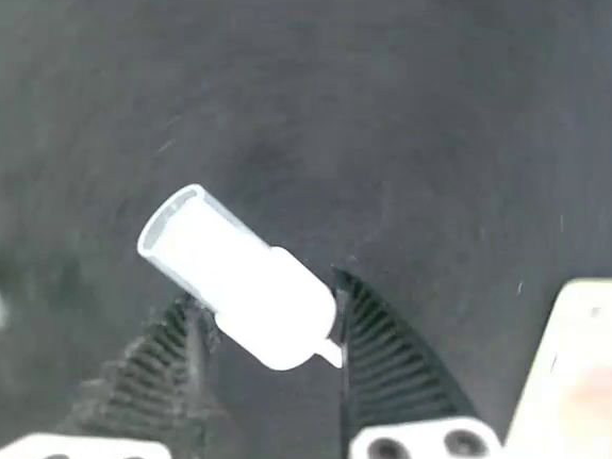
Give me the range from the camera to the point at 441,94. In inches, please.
5.8 in
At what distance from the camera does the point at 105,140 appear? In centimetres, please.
12.2 cm
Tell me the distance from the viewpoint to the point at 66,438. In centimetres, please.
7.7 cm
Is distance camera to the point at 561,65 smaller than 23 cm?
yep
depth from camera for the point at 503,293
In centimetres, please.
17.9 cm
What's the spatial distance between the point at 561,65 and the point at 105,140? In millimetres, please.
141 mm
